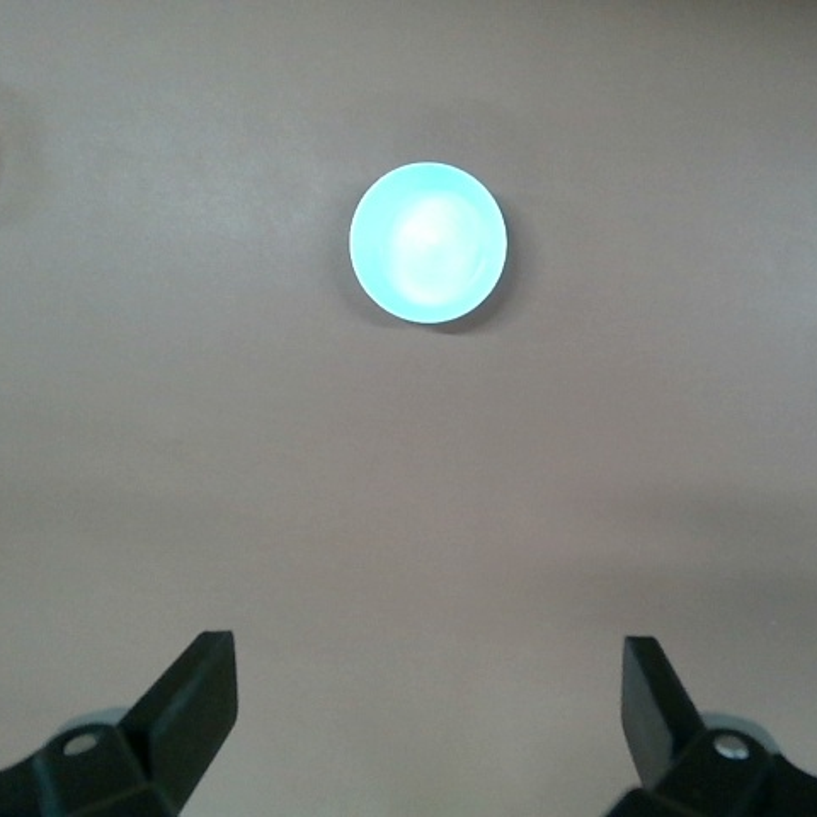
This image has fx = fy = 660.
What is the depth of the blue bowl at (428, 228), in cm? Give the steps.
True span ~ 12.1 cm
Edges: (428, 164), (428, 322)
Span in pixels = 322 - 164 = 158 px
Distance from the camera = focal length * true span / span in pixels = 660 * 12.1 / 158 = 50.5 cm
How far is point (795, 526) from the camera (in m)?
0.568
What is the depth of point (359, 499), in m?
0.576
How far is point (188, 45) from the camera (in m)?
0.527
